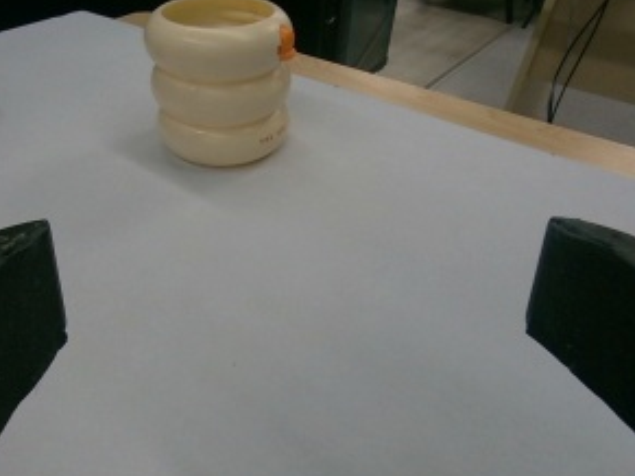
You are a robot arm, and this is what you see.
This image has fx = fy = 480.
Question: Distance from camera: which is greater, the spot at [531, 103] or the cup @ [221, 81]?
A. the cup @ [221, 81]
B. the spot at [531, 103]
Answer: B

